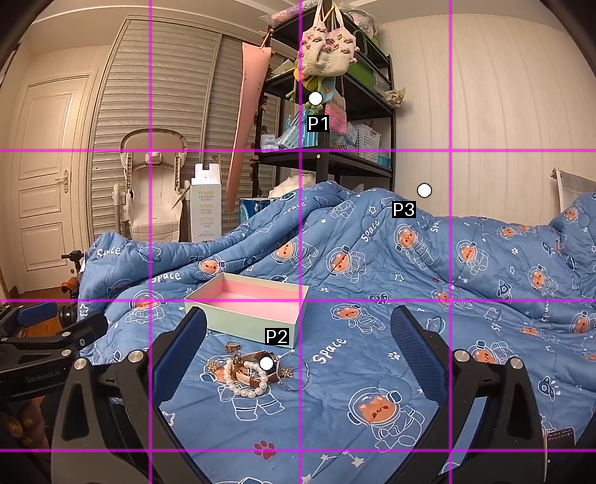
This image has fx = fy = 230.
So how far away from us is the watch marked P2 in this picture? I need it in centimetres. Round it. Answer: The watch marked P2 sits about 28 cm away.
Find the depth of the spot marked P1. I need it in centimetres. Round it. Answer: It's 77 cm away.
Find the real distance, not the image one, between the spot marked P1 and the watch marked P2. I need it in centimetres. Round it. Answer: Around 87 cm.
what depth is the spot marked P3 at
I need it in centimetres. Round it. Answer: Depth: 131 cm.
